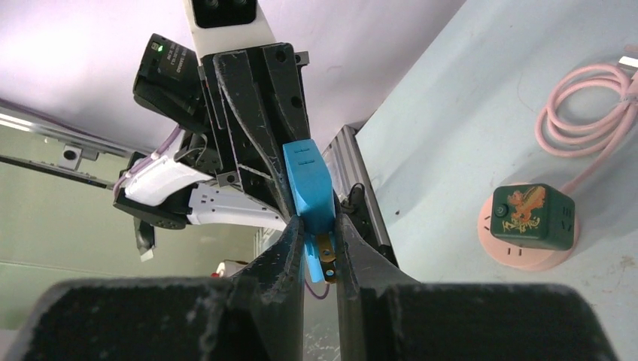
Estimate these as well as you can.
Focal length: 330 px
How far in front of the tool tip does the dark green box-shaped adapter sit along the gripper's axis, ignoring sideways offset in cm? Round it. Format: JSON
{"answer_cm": 9}
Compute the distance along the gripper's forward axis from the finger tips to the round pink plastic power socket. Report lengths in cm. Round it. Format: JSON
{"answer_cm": 8}
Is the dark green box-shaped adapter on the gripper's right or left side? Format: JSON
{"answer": "right"}
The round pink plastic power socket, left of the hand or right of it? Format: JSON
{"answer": "right"}
